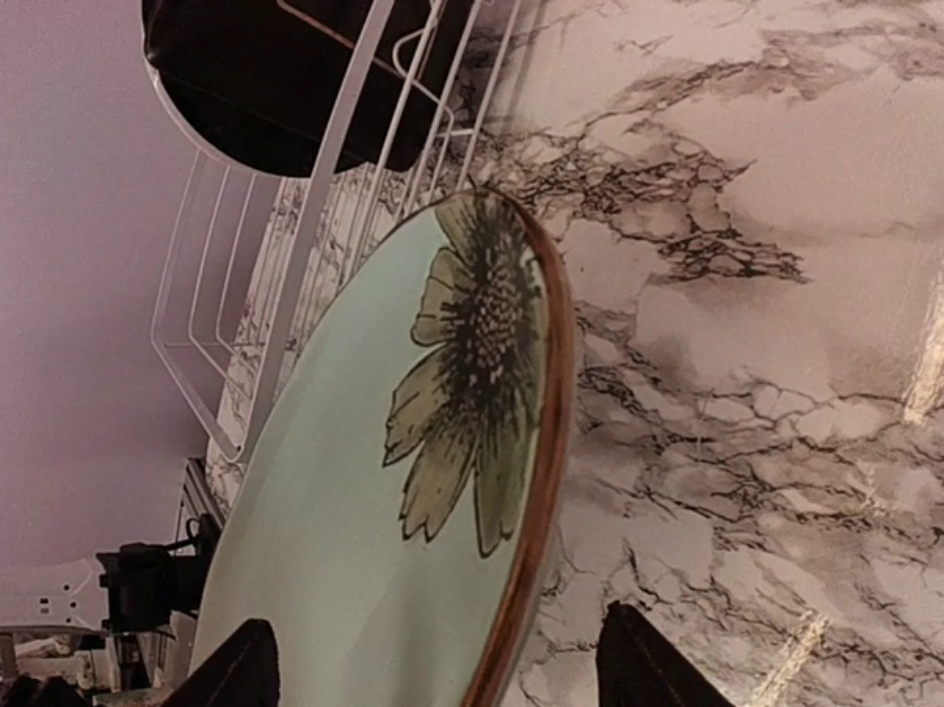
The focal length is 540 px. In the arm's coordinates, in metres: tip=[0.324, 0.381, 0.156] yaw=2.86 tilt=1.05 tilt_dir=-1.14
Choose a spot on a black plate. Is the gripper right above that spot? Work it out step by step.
Black plate: pixel (278, 79)
Going straight down, the gripper lands at: (706, 561)
Error right in the image ≈ -0.108 m
Error up in the image ≈ 0.224 m
Image right, in the arm's axes = (cos(yaw), sin(yaw)) = (cos(2.86), sin(2.86)) = (-0.961, 0.278)
Image up, in the arm's axes = (-sin(yaw), cos(yaw)) = (-0.278, -0.961)
Move = error right × image right + error up × image up = -0.108 × (-0.961, 0.278) + 0.224 × (-0.278, -0.961) = (0.042, -0.245) m
Target = tip + move = (0.324, 0.381) + (0.042, -0.245) = (0.366, 0.136) m
Distance to move = √(0.042² + (-0.245)²) = 0.249 m
Lined up (within 0.02 m)? 0.249 ≥ 0.02, so no
